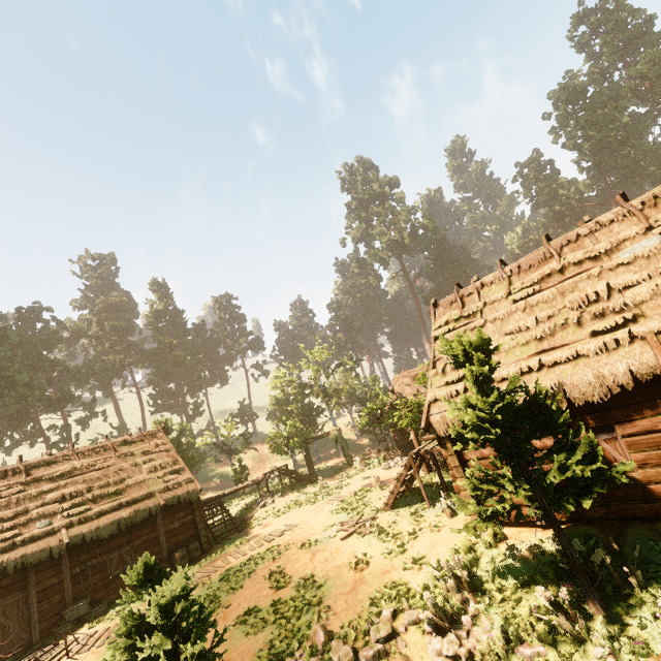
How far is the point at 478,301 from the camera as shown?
13.2 m

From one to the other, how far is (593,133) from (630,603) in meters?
65.7

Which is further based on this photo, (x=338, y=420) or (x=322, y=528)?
(x=338, y=420)

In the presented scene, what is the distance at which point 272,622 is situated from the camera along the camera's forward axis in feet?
32.3

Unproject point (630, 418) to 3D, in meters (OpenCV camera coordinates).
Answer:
(7.19, 2.12, 7.92)

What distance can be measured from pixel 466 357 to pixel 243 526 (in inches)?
774

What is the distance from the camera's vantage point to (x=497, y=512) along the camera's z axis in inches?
297

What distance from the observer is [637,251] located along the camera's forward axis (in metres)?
9.16

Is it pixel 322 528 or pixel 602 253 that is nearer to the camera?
pixel 602 253

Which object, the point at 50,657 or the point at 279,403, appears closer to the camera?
the point at 50,657

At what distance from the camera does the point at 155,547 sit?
17281 millimetres

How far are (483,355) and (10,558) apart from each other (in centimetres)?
2003

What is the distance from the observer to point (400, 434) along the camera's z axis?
30.3 m

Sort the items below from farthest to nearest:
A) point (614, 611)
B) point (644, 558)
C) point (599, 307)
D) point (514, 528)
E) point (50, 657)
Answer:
point (50, 657), point (514, 528), point (599, 307), point (644, 558), point (614, 611)

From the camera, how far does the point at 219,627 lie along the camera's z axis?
1048 cm

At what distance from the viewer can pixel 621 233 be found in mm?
10000

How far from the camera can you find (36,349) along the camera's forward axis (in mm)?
42438

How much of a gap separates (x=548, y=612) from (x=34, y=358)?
56475 mm

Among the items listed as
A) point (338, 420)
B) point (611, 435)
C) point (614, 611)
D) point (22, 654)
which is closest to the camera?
point (614, 611)

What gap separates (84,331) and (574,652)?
69140 mm

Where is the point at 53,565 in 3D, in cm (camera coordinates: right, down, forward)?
(-1232, 1044, 1468)

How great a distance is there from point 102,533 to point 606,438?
20673 mm

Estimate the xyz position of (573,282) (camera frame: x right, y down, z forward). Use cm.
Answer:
(745, -147, 1012)
